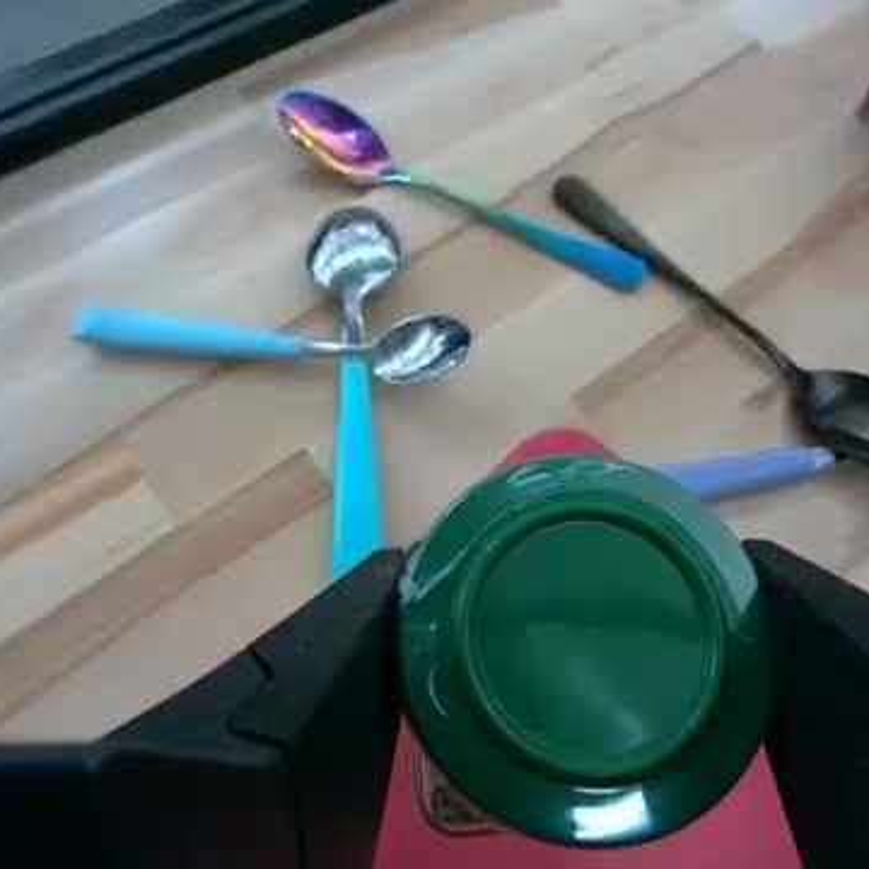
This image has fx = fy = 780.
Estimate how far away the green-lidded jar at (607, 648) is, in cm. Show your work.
Real size ≈ 4.2 cm
Edge pixels: (401, 667), (766, 634)
Size in the image = √((766 - 401)² + (667 - 634)²) = 366 px
Depth = focal length × real size / size in the image = 780 × 4.2 / 366 = 9.0 cm
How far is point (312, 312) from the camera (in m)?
0.320
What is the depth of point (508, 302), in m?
0.330
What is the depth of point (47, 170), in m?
0.339
